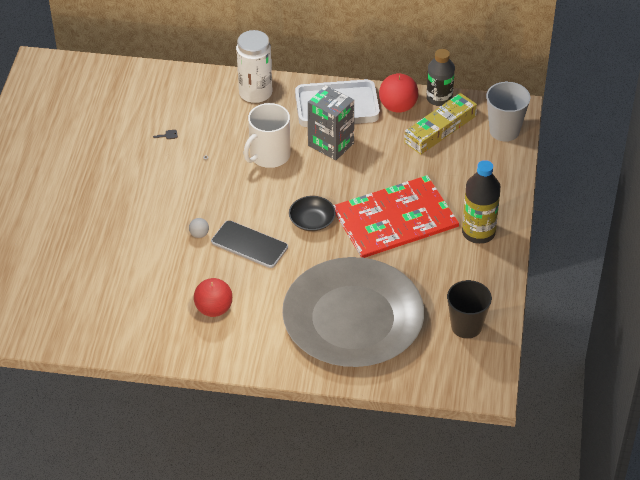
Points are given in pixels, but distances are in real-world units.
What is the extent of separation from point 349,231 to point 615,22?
2088mm

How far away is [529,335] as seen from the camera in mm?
4228

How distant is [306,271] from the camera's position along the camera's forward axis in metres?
3.163

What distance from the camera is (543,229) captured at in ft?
14.676

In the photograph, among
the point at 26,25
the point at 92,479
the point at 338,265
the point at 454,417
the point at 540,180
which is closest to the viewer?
the point at 454,417

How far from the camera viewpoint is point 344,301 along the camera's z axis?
313.8 centimetres

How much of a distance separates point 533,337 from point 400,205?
1.054m

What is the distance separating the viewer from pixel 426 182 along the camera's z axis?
10.954 feet

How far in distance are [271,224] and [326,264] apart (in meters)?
0.167

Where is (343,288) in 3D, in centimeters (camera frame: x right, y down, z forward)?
(4.5, 9.3, 315.9)

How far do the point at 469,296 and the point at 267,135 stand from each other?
1.801ft

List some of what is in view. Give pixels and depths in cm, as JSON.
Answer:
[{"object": "book", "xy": [395, 216], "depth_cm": 327.6}, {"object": "cup", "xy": [468, 307], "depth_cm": 310.3}]

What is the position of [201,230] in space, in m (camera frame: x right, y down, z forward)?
(-0.232, -0.019, 3.226)

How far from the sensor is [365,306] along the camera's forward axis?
3.129 metres

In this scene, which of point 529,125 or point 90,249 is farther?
point 529,125

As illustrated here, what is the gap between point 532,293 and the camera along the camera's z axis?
170.15 inches

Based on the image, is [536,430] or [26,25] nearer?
[536,430]

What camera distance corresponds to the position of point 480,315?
3.021m
